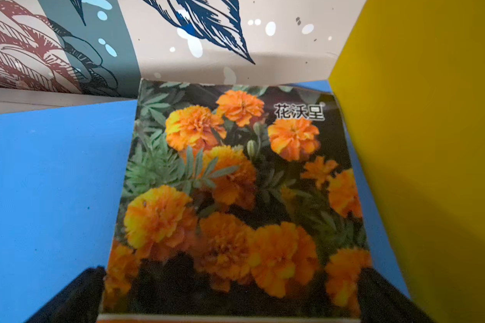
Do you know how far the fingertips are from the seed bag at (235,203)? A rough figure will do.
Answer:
3 cm
